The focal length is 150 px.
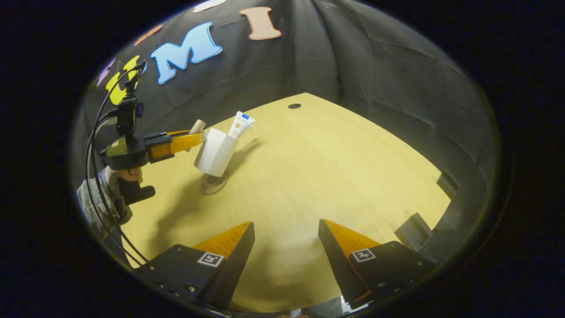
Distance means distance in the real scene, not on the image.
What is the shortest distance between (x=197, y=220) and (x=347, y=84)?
77.4cm

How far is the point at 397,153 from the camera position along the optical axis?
254 millimetres

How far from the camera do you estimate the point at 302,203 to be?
233mm

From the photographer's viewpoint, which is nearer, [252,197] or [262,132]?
[252,197]

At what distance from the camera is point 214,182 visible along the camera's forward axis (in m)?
0.306

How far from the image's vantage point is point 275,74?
1.713 ft

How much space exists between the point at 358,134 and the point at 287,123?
0.716 feet

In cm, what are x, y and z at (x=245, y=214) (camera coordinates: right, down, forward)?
(-5.8, 8.2, 23.9)

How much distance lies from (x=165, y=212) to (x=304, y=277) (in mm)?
349

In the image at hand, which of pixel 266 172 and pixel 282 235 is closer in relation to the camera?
pixel 282 235

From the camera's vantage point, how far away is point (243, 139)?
41.6 cm

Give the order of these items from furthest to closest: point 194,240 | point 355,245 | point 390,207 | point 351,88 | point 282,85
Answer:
point 282,85, point 351,88, point 194,240, point 390,207, point 355,245

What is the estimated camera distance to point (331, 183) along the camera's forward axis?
247 millimetres

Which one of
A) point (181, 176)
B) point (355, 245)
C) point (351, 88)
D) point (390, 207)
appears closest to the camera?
point (355, 245)

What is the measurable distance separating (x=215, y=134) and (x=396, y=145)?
1.353 feet

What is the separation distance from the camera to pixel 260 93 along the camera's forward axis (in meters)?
0.573

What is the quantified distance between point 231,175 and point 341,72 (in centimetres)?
66.9

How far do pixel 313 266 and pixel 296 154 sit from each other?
0.831ft

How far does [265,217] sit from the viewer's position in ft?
0.748

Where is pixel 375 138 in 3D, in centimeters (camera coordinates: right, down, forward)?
(24.7, -10.1, 30.2)

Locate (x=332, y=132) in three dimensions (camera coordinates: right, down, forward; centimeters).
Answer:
(14.2, -12.2, 35.2)

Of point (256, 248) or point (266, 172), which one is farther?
point (266, 172)

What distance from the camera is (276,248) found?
0.187 m
